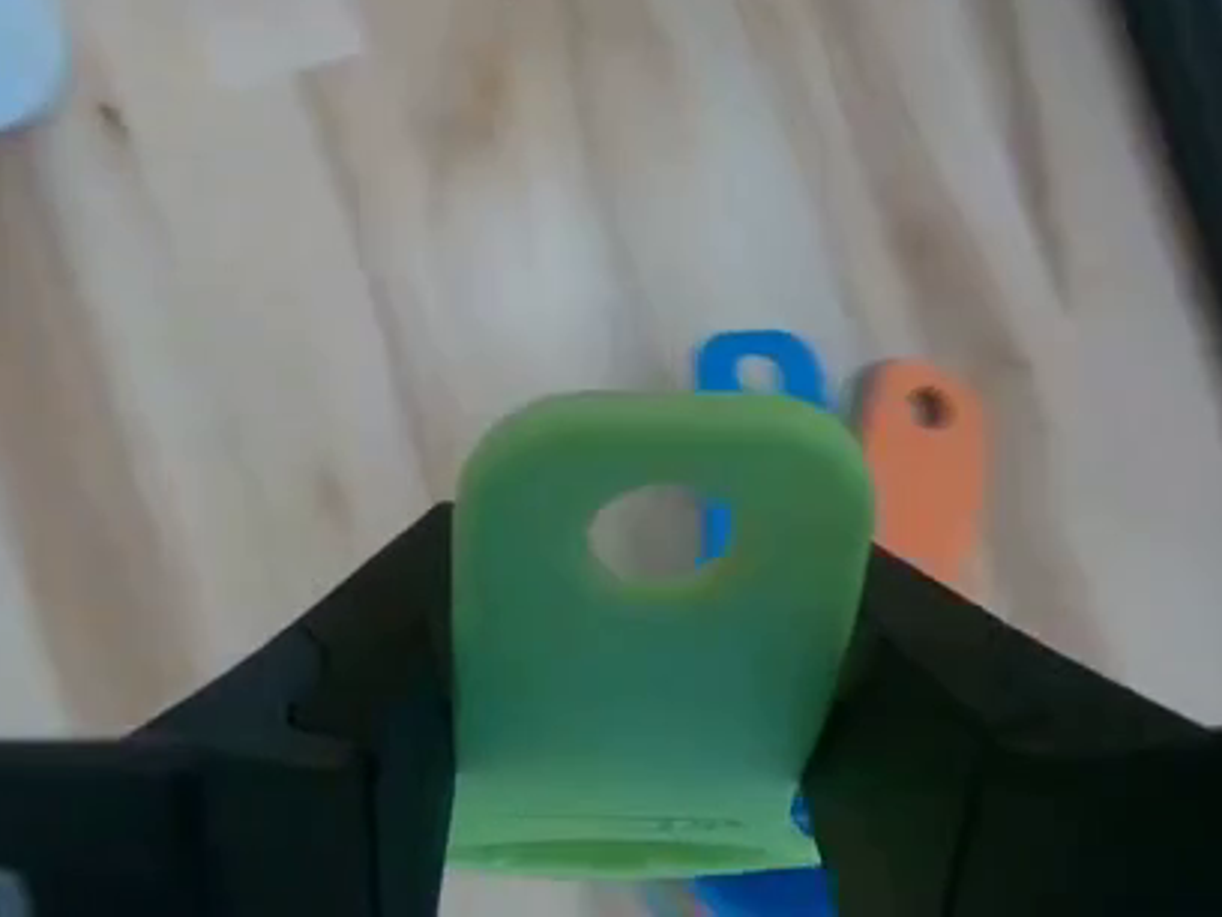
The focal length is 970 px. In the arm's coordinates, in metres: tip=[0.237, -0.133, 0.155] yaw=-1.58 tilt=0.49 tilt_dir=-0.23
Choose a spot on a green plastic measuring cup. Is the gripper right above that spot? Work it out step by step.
Green plastic measuring cup: at (660, 624)
Going straight down, the gripper lands at: (604, 546)
Offset right in the image ≈ -0.002 m
Offset up in the image ≈ -0.005 m
Image right, in the arm's axes = (cos(yaw), sin(yaw)) = (cos(-1.58), sin(-1.58)) = (-0.009, -1.000)
Image up, in the arm's axes = (-sin(yaw), cos(yaw)) = (1.000, -0.009)
Move = offset right × image right + offset up × image up = -0.002 × (-0.009, -1.000) + (-0.005) × (1.000, -0.009) = (-0.005, 0.002) m
Target = tip + move = (0.237, -0.133) + (-0.005, 0.002) = (0.232, -0.131) m
Length of the move = √((-0.005)² + 0.002²) = 0.005 m
Lined up (within 0.02 m)? 0.005 < 0.02, so yes
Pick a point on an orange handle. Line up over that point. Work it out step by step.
Orange handle: at (920, 448)
Going straight down, the gripper lands at: (604, 546)
Offset right in the image ≈ 0.092 m
Offset up in the image ≈ 0.017 m
Image right, in the arm's axes = (cos(yaw), sin(yaw)) = (cos(-1.58), sin(-1.58)) = (-0.009, -1.000)
Image up, in the arm's axes = (-sin(yaw), cos(yaw)) = (1.000, -0.009)
Move = offset right × image right + offset up × image up = 0.092 × (-0.009, -1.000) + 0.017 × (1.000, -0.009) = (0.016, -0.092) m
Target = tip + move = (0.237, -0.133) + (0.016, -0.092) = (0.253, -0.225) m
Length of the move = √(0.016² + (-0.092)²) = 0.093 m
Lined up before the move (within 0.02 m)? 0.093 ≥ 0.02, so no
